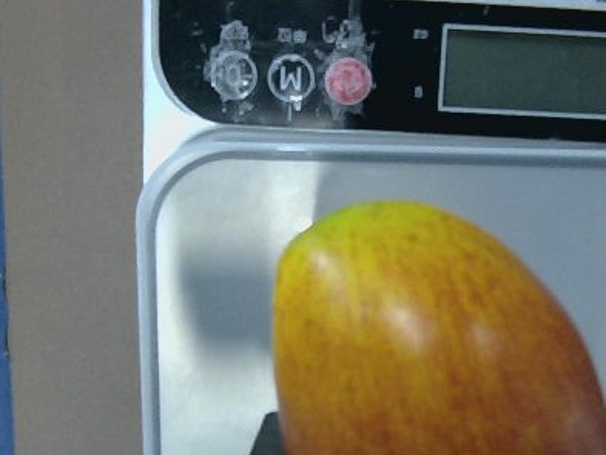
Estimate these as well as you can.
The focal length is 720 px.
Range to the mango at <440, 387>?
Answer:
roughly 11.4 centimeters
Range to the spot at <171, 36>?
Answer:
roughly 18.3 centimeters
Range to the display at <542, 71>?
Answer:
roughly 17.5 centimeters
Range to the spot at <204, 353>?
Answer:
roughly 18.4 centimeters
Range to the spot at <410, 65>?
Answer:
roughly 17.8 centimeters
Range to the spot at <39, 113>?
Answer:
roughly 21.5 centimeters
